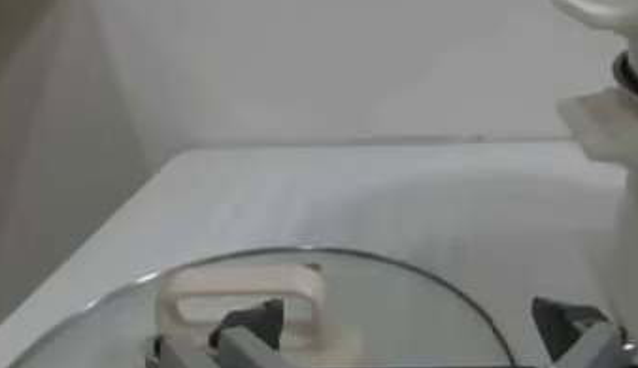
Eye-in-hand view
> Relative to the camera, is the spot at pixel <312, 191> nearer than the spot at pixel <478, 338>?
No.
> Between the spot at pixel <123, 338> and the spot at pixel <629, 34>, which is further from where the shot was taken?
spot at pixel <123, 338>
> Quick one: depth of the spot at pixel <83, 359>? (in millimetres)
370
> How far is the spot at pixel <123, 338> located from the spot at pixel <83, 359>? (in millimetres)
25
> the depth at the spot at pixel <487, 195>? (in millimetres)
530
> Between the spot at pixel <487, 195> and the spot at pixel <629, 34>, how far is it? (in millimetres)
293
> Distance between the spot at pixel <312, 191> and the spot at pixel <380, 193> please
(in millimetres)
63
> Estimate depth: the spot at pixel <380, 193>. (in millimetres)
553
